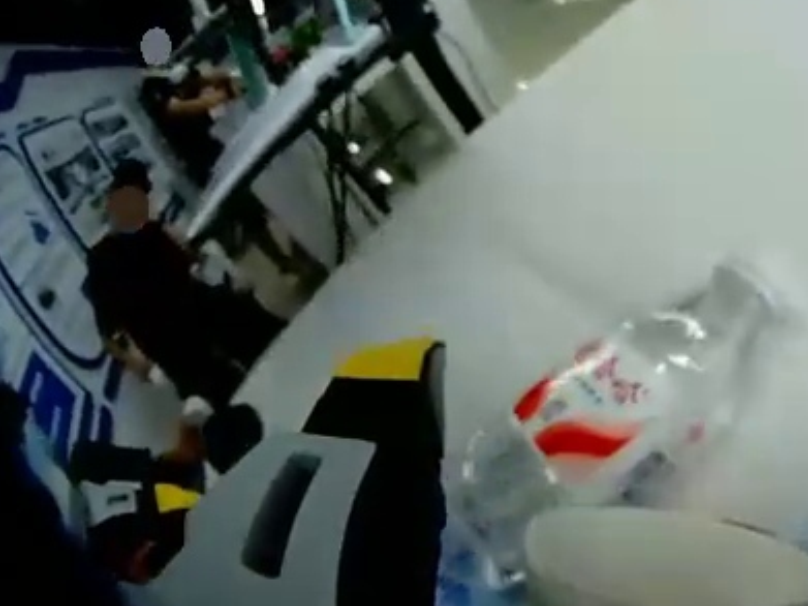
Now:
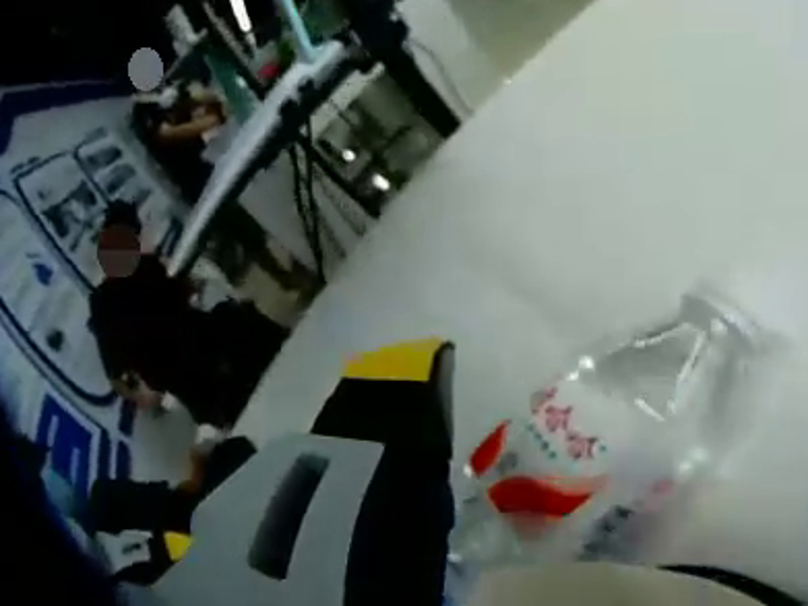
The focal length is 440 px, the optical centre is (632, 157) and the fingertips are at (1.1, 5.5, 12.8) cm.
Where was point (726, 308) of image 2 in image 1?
[754, 279]
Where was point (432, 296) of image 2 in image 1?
[460, 276]
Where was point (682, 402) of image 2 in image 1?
[713, 360]
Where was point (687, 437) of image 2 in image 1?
[716, 393]
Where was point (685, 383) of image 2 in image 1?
[713, 347]
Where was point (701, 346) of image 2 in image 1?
[729, 314]
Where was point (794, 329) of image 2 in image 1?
out of view
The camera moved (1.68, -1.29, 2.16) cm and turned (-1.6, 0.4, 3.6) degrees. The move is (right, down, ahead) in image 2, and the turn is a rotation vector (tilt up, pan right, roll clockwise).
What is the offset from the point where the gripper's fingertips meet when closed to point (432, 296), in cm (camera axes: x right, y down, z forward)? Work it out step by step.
Same point in image 1: (460, 276)
Lens distortion: too large to triangulate
Estimated depth ≈ 26.0 cm
Right of the camera ≈ -13.3 cm
Down from the camera ≈ 9.2 cm
From the fingertips = (right, down, depth) - fingertips = (-13.3, 9.2, 26.0) - (1.1, 5.5, 12.8) = (-14.4, 3.7, 13.2) cm
Would the fingertips close on that exact spot? no
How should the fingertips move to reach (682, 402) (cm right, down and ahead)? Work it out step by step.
Same point in image 1: (713, 360)
Lens distortion: too large to triangulate
Estimated depth ≈ 15.5 cm
Right of the camera ≈ 2.0 cm
Down from the camera ≈ 9.7 cm
From the fingertips = (right, down, depth) - fingertips = (2.0, 9.7, 15.5) - (1.1, 5.5, 12.8) = (0.9, 4.2, 2.7) cm
Would the fingertips close on that exact spot? no
